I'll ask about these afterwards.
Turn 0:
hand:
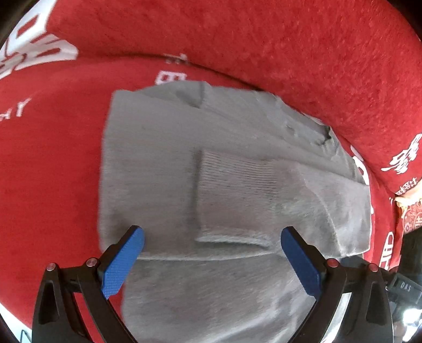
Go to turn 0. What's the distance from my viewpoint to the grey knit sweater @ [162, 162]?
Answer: 151 millimetres
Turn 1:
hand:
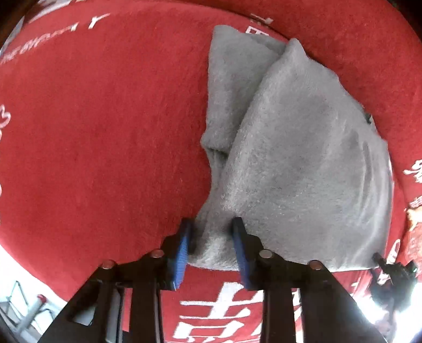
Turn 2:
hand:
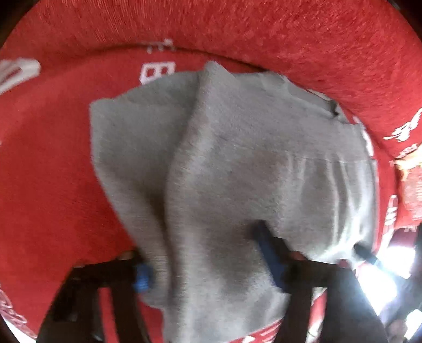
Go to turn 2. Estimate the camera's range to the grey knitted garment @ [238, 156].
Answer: 127 millimetres
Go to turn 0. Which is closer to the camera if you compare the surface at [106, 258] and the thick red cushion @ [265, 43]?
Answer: the surface at [106, 258]
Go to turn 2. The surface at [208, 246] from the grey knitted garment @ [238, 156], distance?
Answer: 69 millimetres
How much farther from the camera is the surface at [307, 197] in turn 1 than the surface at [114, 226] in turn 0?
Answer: 22 millimetres
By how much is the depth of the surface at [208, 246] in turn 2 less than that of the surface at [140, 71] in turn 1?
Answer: 41 millimetres
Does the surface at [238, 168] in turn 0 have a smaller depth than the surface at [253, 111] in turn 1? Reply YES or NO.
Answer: NO
